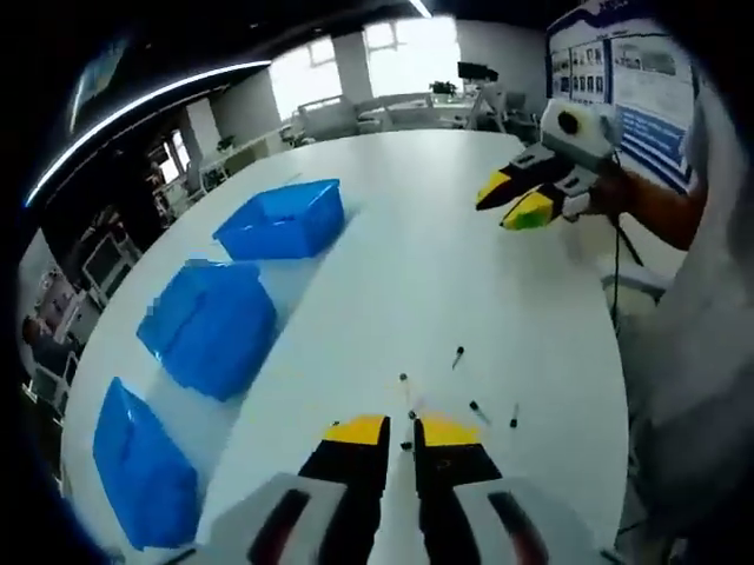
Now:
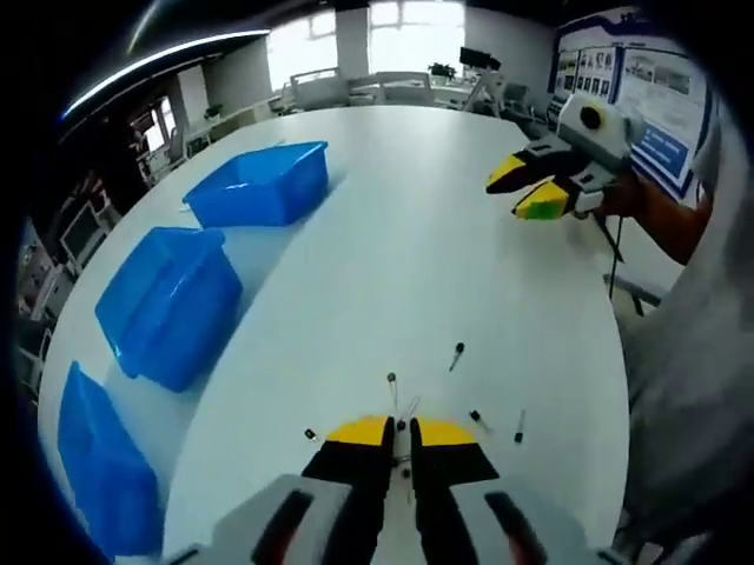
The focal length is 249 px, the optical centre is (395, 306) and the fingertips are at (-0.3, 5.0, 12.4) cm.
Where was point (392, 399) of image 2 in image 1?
[404, 395]
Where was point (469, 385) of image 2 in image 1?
[471, 380]
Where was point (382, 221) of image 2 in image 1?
[394, 248]
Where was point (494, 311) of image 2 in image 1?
[492, 317]
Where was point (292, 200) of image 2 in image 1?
[314, 235]
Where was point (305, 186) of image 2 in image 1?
[324, 222]
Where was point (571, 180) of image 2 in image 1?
[556, 187]
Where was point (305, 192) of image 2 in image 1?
[325, 227]
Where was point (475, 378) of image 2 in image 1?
[476, 375]
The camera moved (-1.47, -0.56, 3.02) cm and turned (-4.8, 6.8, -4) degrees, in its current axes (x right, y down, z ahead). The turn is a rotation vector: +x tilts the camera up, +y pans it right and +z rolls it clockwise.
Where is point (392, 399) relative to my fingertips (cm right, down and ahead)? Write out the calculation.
In image 1: (404, 395)
Lens distortion: small
Without the rotation = (404, 395) rotated by (4.8, -6.8, 4) degrees = (369, 372)
Parallax in y = 372 - 399 = -27 px
Pixels from centre = 372 - 306 = 66 px
Depth = (focal length * move down - pixels from centre * move ahead) / parallax = (249 * (-0.56) - 66 * 3.02) / (-27) = (-139.44 - 199.32) / (-27) = -338.76 / (-27) = 12.5 cm
Right of the camera: about -0.2 cm
Down from the camera: about 4.9 cm
Offset = (right, down, depth) - fingertips = (-0.2, 4.9, 12.5) - (-0.3, 5.0, 12.4) = (0.1, -0.1, 0.1) cm
Between the fingers? yes
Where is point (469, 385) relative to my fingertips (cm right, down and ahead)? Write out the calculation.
In image 1: (471, 380)
Lens distortion: small
Without the rotation = (471, 380) rotated by (4.8, -6.8, 4) degrees = (434, 360)
Parallax in x = 434 - 469 = -35 px
Pixels from centre = 434 - 395 = 39 px
Depth = (focal length * move right - pixels from centre * move ahead) / parallax = (249 * (-1.47) - 39 * 3.02) / (-35) = (-366.03 - 117.78) / (-35) = -483.81 / (-35) = 13.8 cm
Right of the camera: about 4.4 cm
Down from the camera: about 4.7 cm
Offset = (right, down, depth) - fingertips = (4.4, 4.7, 13.8) - (-0.3, 5.0, 12.4) = (4.7, -0.3, 1.4) cm
Between the fingers? maybe
